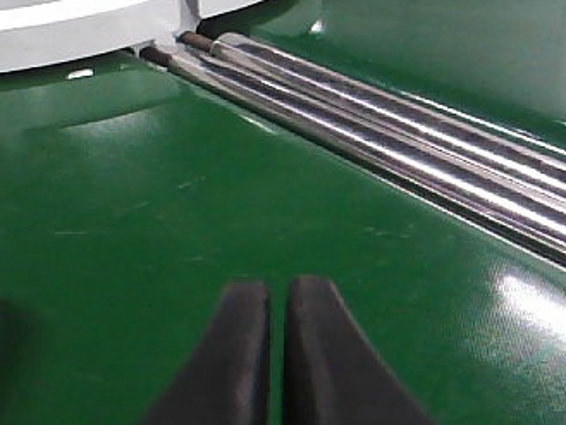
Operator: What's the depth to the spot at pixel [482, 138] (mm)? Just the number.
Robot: 513
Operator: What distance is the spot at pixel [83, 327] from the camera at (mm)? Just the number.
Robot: 364
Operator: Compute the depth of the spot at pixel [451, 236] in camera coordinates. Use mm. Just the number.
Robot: 417
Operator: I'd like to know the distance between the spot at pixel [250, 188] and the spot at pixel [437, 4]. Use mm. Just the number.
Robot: 352
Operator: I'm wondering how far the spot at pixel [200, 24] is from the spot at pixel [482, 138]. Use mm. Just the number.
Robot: 279
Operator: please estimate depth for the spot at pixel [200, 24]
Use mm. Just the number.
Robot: 688
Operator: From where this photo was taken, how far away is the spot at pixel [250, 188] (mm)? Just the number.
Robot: 459
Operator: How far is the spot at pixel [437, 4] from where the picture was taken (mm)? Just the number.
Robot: 729
